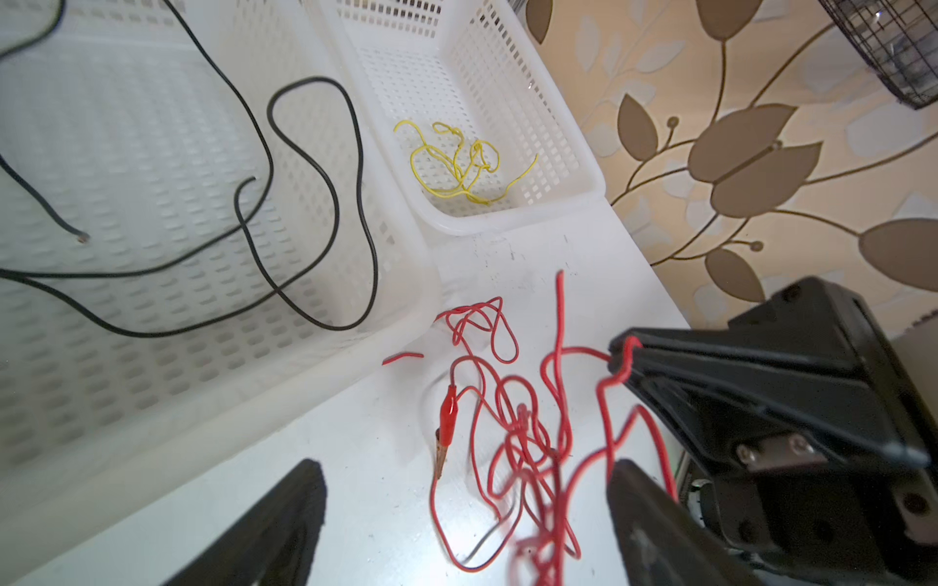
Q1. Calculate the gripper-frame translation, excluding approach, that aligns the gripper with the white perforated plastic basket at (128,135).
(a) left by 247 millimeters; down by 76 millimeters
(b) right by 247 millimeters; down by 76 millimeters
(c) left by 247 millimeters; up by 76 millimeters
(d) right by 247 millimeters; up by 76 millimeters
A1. (c) left by 247 millimeters; up by 76 millimeters

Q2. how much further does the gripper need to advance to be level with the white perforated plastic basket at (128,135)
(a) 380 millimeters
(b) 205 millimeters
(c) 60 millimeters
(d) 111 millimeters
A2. (b) 205 millimeters

